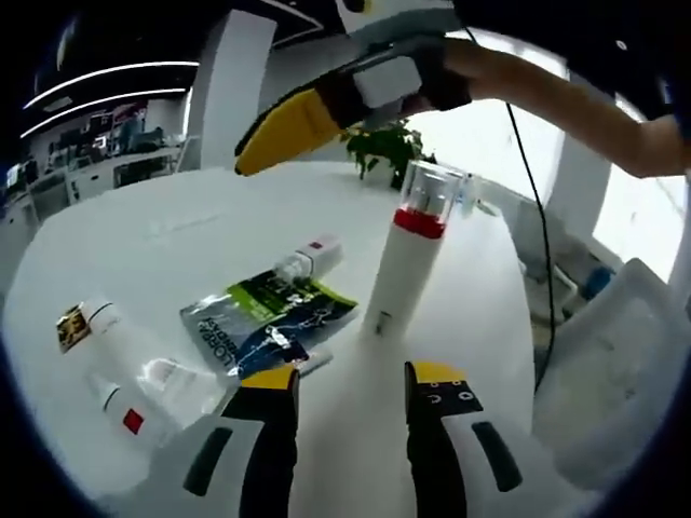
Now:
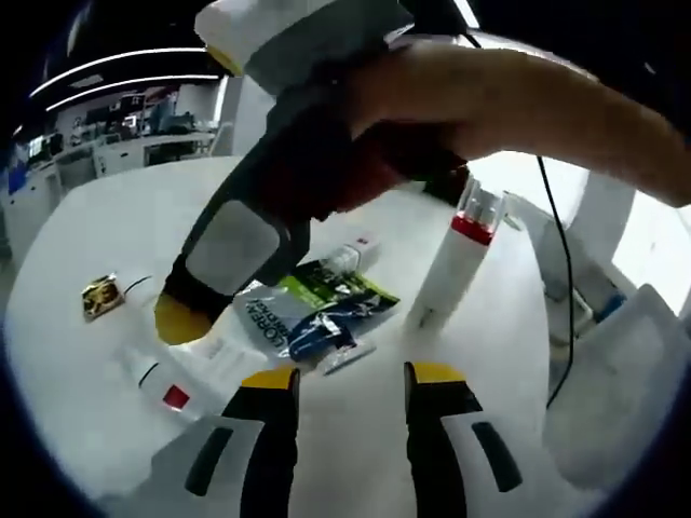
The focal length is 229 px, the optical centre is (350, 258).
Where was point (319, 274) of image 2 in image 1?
[272, 284]
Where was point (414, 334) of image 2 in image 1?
[371, 340]
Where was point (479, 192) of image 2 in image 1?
[423, 180]
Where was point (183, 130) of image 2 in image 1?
[152, 146]
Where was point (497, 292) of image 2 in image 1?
[470, 283]
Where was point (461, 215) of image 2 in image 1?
[405, 207]
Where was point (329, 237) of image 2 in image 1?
[284, 246]
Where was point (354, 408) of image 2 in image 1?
[308, 426]
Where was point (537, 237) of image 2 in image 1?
[512, 220]
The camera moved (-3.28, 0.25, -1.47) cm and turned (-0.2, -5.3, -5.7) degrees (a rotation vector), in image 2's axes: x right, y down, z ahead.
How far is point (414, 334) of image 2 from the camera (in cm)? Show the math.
Match in image 1: (371, 340)
Lens distortion: small
Without the rotation = (371, 340) rotated by (0.2, 5.3, 5.7) degrees = (384, 343)
Shift in x = 384 - 414 = -30 px
Pixels from centre = 384 - 350 = 34 px
Depth = (focal length * move right - pixels from centre * move ahead) / shift = (229 * (-3.28) - 34 * (-1.47)) / (-30) = (-751.12 - (-49.98)) / (-30) = -701.14 / (-30) = 23.4 cm
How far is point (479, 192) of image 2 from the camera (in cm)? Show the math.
Match in image 1: (423, 180)
Lens distortion: too large to triangulate
Depth ~ 15.0 cm
